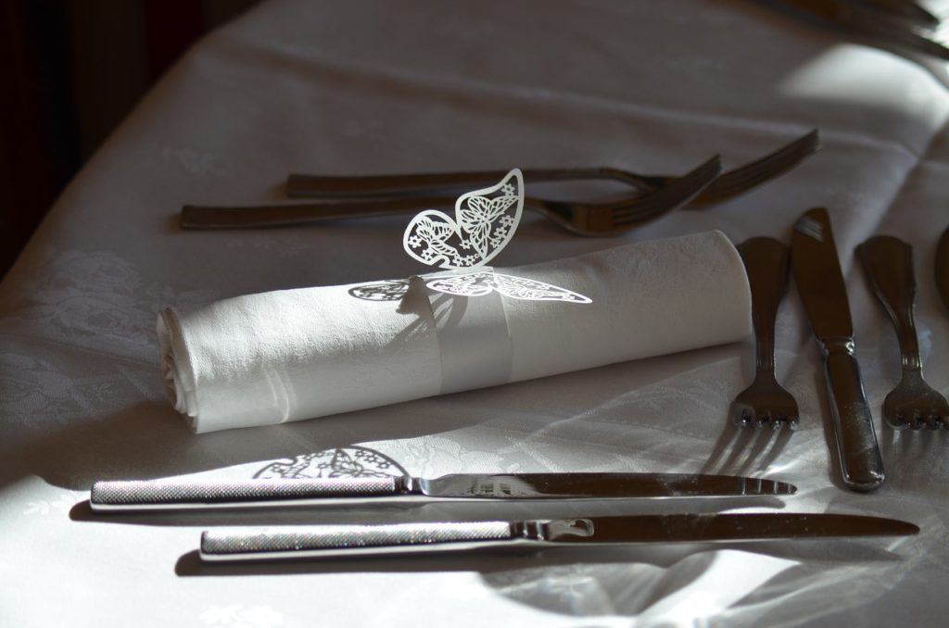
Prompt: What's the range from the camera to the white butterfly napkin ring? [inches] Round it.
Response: The depth of the white butterfly napkin ring is 21 in.

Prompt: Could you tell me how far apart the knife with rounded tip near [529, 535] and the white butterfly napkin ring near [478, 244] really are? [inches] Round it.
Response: The estimated distance from the white butterfly napkin ring near [478, 244] to the knife with rounded tip near [529, 535] is 5 in.

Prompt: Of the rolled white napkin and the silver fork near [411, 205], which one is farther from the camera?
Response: Between the silver fork near [411, 205] and the rolled white napkin, the object deeper in the scene is the silver fork.

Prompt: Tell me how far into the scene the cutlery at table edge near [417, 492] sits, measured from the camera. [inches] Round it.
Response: The cutlery at table edge near [417, 492] lies at roughly 18 in from the camera.

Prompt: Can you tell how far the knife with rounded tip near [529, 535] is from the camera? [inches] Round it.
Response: Relative to the camera, the knife with rounded tip near [529, 535] sits at a depth of 18 in.

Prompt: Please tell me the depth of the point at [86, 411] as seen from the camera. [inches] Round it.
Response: The distance from the camera to the point at [86, 411] comes out to 20 in.

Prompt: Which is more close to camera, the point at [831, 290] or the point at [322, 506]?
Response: Of the point at [831, 290] and the point at [322, 506], the one in front from the camera's view is the point at [322, 506].

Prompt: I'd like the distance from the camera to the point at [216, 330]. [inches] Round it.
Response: The distance from the camera to the point at [216, 330] comes out to 19 in.

